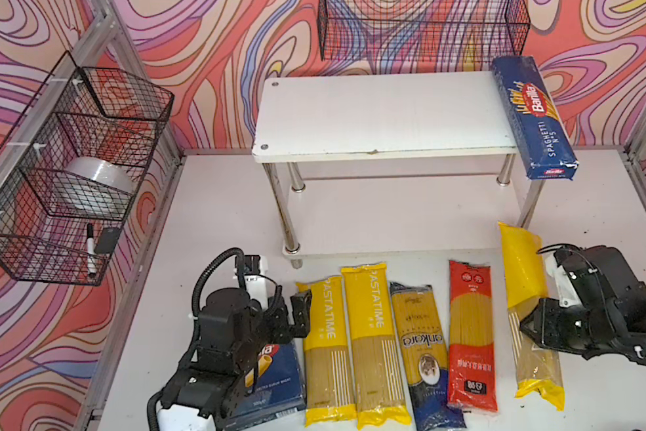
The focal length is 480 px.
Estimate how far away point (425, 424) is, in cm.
79.7
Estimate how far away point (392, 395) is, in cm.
82.8
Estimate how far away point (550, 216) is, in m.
1.113
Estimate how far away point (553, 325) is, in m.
0.651
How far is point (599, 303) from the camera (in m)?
0.566
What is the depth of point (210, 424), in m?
0.553
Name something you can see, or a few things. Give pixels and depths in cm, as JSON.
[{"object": "blue Barilla spaghetti bag", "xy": [550, 158], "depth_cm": 69.2}, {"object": "blue Barilla pasta box", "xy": [276, 385], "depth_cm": 79.2}, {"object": "red spaghetti bag", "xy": [472, 365], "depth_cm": 85.4}, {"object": "clear blue Ankara spaghetti bag", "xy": [436, 401], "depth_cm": 81.8}]
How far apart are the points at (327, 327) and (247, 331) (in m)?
0.271
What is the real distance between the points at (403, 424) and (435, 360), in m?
0.121
